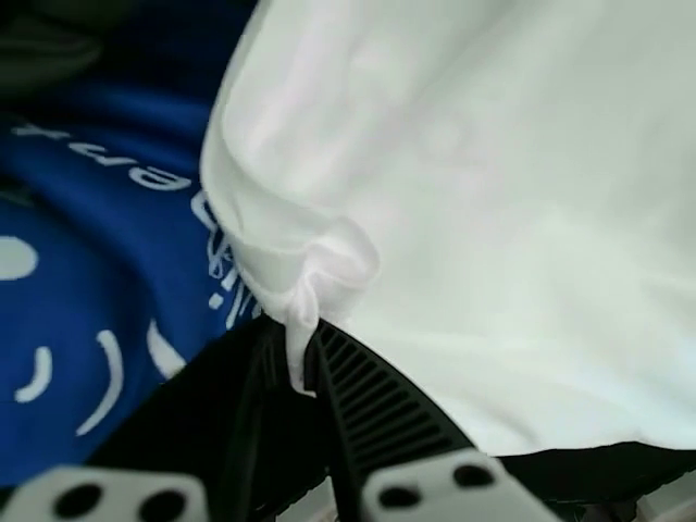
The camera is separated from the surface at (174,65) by 12.5 centimetres.
